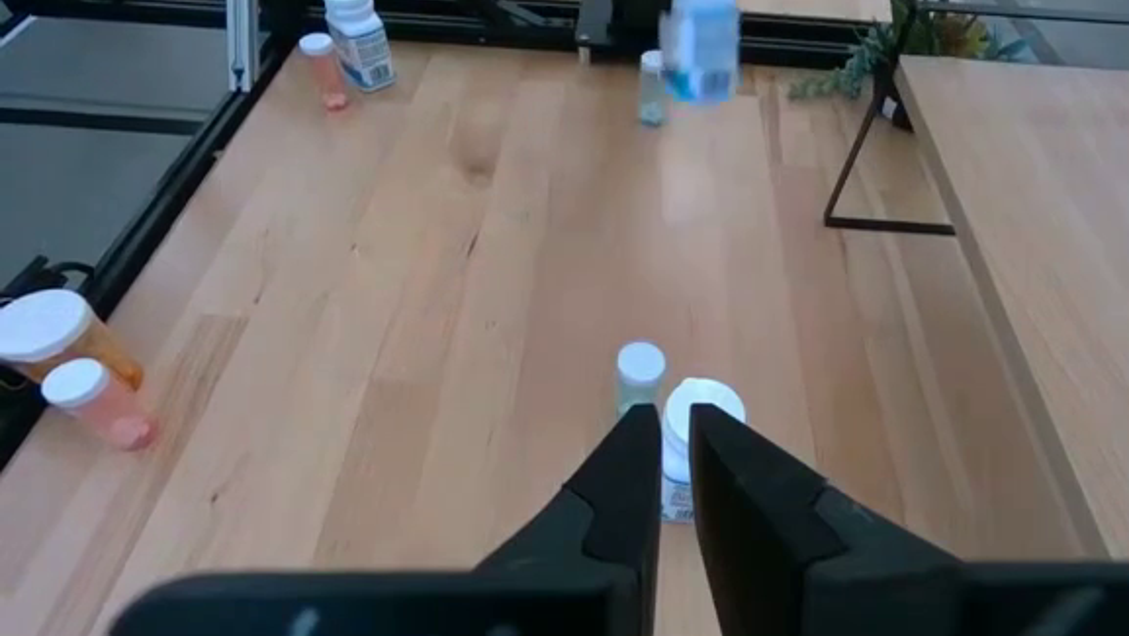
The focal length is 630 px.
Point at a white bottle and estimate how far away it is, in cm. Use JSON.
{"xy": [355, 24], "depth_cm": 57.1}
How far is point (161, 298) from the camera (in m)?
0.440
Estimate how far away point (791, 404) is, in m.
0.410
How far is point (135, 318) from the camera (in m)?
0.430
